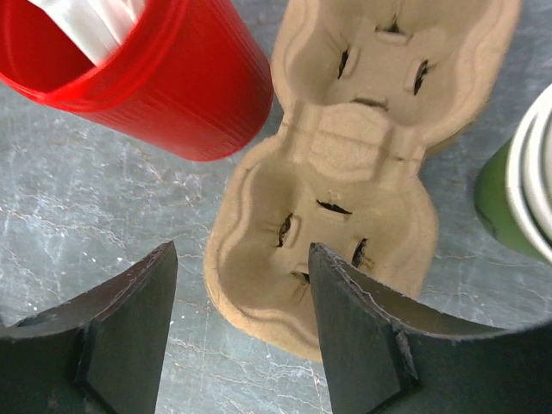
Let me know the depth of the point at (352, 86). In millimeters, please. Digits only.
227
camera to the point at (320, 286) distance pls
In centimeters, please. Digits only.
12.7
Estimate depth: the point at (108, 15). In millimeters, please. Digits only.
127
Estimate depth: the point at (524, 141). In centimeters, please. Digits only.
14.0
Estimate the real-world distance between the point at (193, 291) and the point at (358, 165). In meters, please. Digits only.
0.166
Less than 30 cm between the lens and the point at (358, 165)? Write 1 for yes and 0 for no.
1
